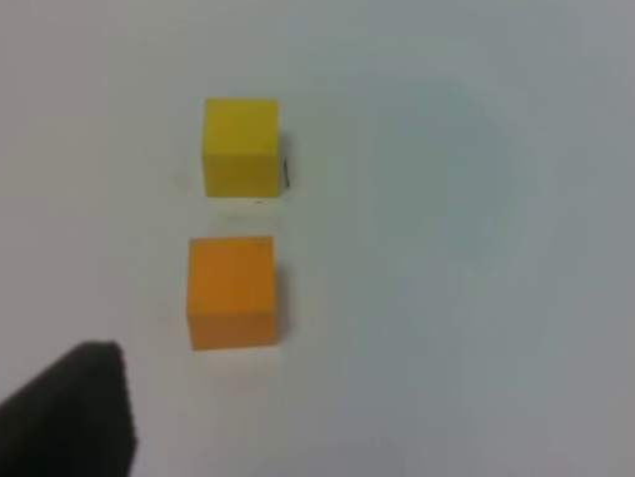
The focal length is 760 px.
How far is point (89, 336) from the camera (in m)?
0.38
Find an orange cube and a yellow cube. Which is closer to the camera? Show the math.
Orange cube: at (230, 279), depth ≈ 35.6 cm
Yellow cube: at (240, 127), depth ≈ 41.5 cm
Depths: 35.6 < 41.5
Closer to the camera: orange cube
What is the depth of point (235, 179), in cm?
42.2
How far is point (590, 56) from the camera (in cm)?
54.8
